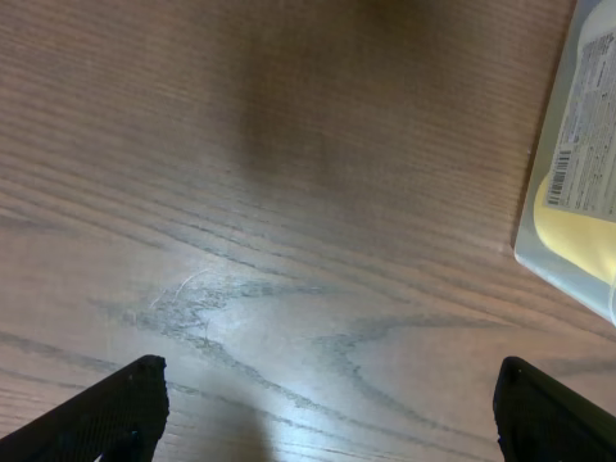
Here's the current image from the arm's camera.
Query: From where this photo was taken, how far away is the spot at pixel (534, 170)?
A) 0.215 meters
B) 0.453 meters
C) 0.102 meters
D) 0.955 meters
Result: A
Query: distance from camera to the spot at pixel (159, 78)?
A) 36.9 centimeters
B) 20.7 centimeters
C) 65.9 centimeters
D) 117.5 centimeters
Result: B
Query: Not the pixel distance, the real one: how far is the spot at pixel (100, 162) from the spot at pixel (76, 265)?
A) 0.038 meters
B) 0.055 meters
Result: B
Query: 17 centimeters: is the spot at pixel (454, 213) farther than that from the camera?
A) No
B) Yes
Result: B
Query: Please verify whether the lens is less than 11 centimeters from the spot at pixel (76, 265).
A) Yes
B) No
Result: B
